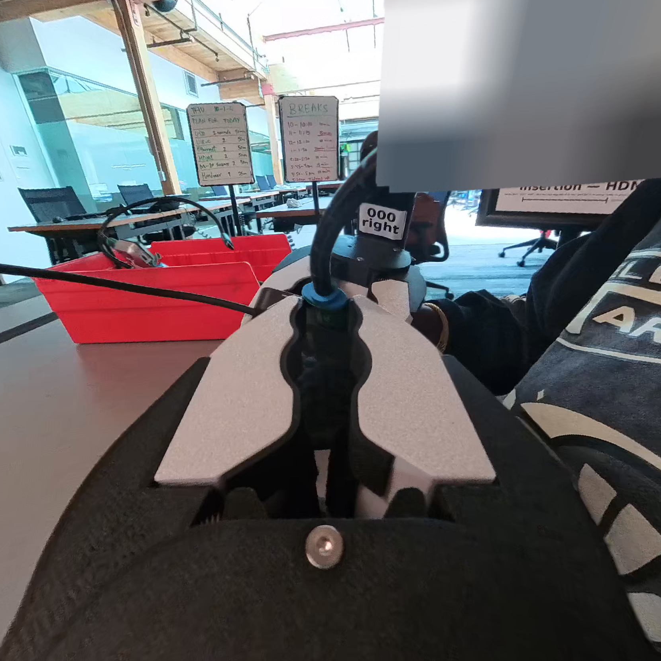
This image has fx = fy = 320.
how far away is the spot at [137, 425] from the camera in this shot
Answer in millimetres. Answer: 73 millimetres
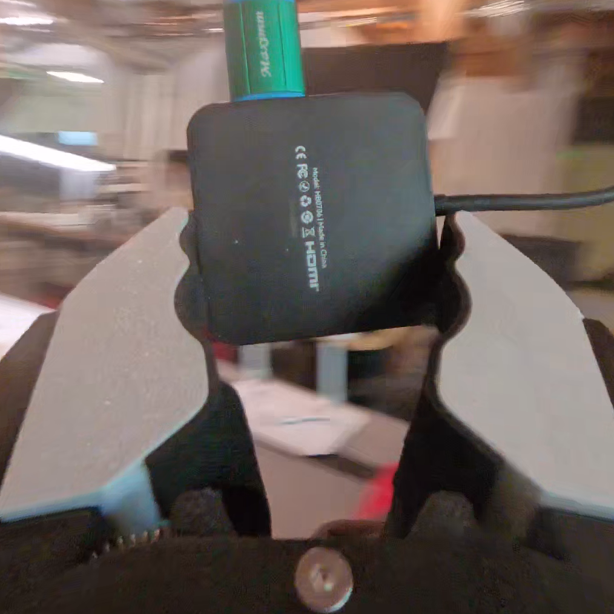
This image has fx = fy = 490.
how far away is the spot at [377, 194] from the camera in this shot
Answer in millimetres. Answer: 118 millimetres
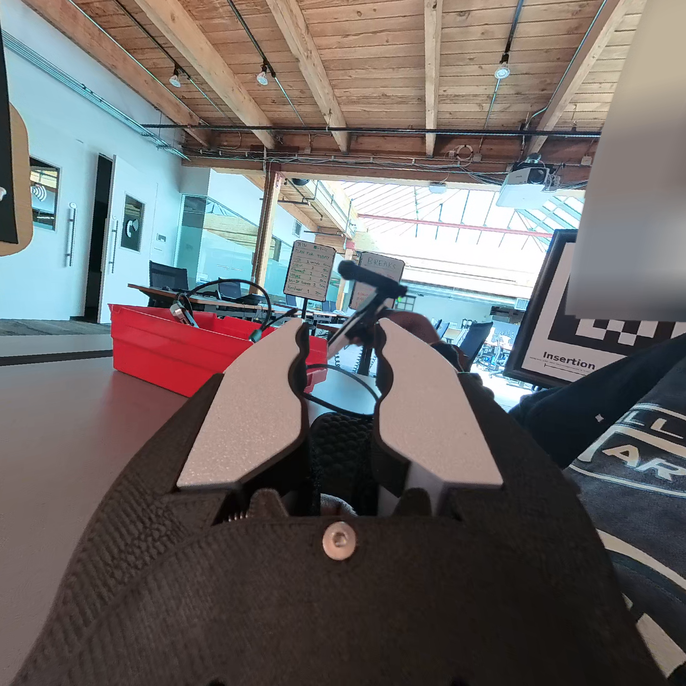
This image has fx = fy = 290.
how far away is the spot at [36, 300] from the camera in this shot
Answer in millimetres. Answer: 3698 millimetres
